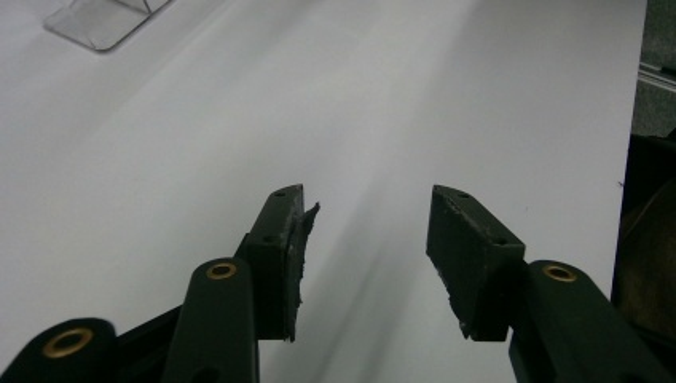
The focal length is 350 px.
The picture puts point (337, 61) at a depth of 22.1cm.
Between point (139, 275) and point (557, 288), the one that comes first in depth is point (557, 288).
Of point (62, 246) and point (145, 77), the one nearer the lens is point (62, 246).
